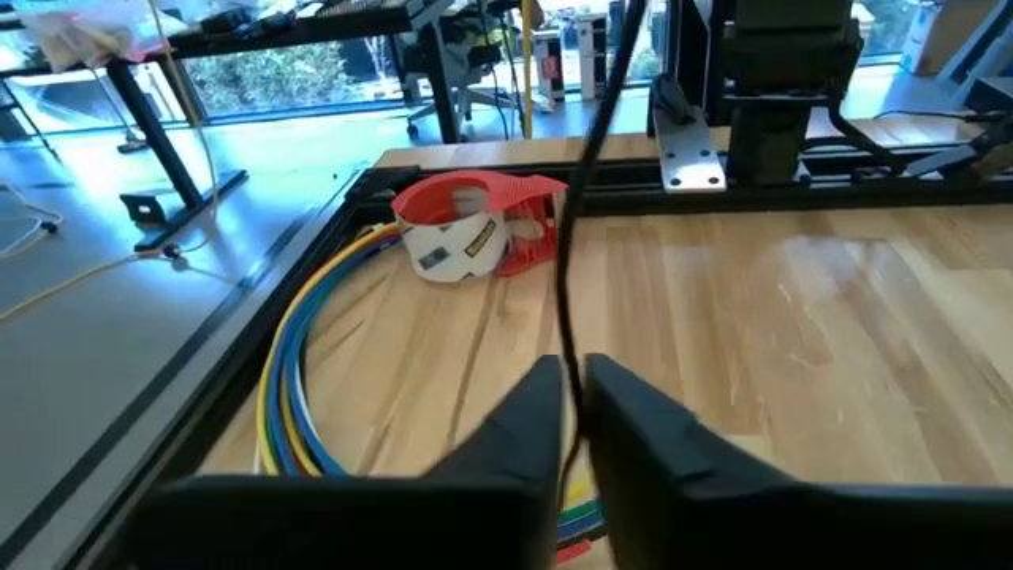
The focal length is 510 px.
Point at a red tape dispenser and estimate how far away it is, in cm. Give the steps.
Position in the image: (486, 222)
Edge pixels: (402, 231), (550, 216)
Apparent size = sqrt((550 - 402)^2 + (231 - 216)^2) = 149 px
True size ≈ 11.4 cm
Distance from the camera = focal length * true size / apparent size = 510 * 11.4 / 149 = 39.0 cm
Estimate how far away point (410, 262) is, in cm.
43.4
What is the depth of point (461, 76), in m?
2.348
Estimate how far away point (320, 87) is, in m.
3.297
